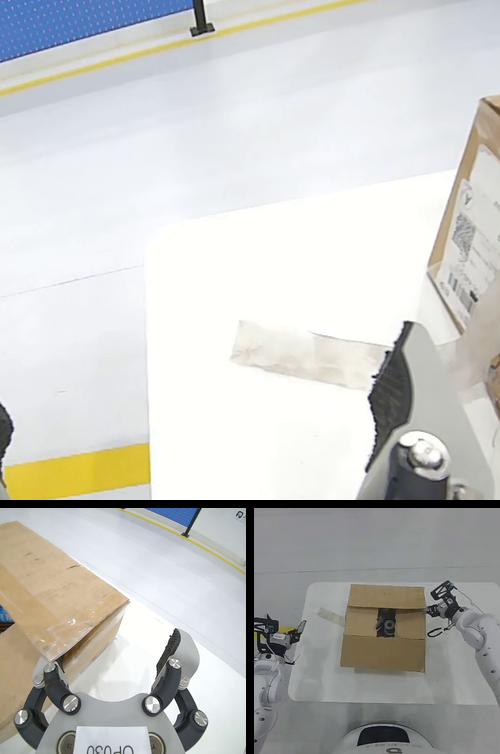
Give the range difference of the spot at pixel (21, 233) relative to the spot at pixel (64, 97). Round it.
-3 ft
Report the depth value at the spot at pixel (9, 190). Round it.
6 ft
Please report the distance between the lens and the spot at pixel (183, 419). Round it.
1 ft
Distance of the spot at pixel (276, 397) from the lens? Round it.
1 ft
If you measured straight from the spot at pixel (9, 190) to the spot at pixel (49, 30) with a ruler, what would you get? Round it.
4 ft
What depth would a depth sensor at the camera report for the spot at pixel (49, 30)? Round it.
8 ft
